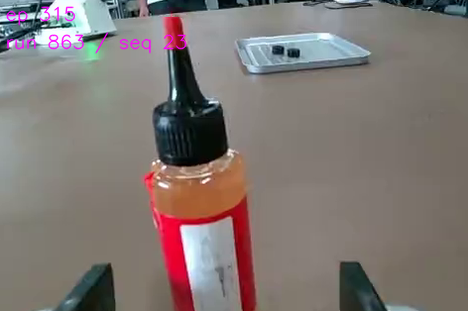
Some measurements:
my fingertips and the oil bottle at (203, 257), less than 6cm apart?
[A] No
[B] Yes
B
